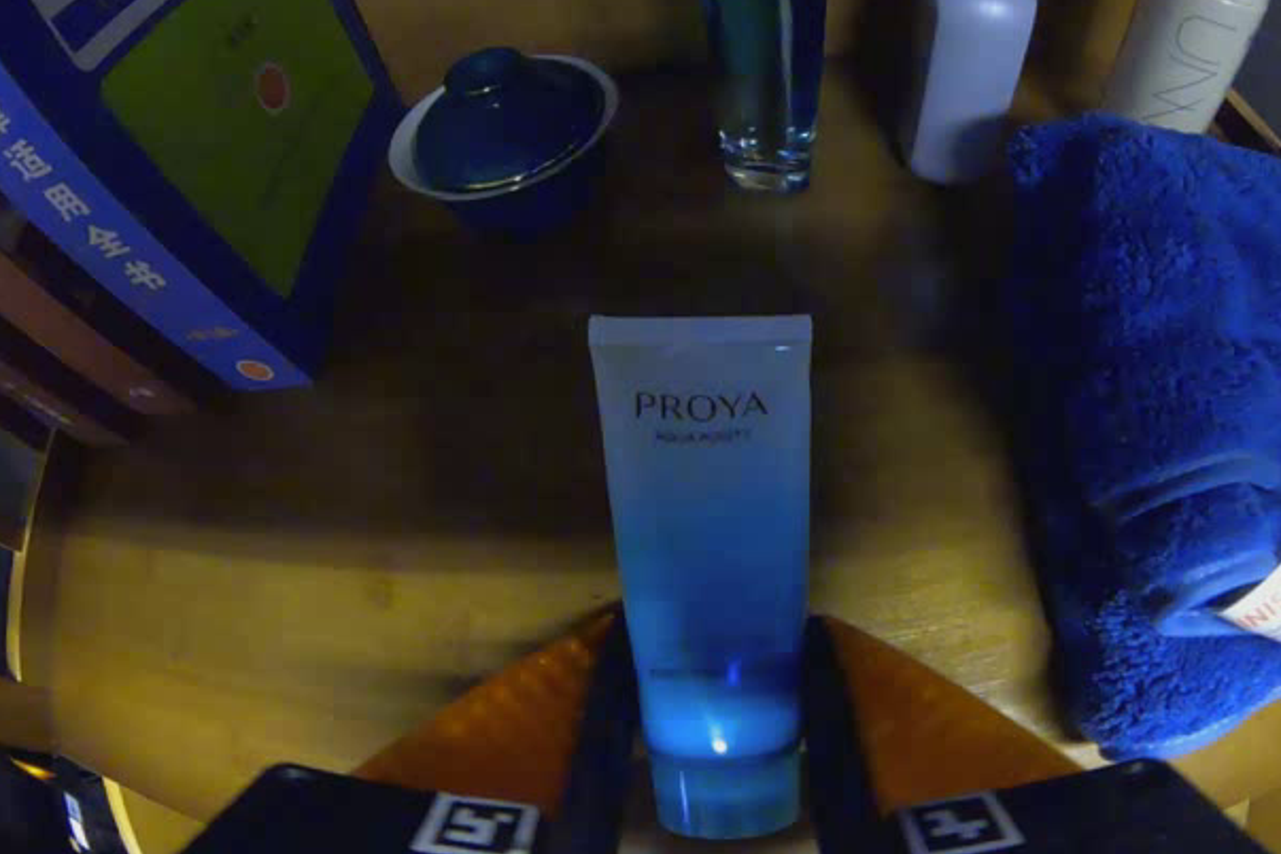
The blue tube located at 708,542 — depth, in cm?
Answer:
11.1 centimetres
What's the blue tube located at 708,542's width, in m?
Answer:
0.033 metres
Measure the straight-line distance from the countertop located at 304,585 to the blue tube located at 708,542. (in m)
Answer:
0.162 metres
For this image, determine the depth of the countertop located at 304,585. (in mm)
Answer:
187 millimetres
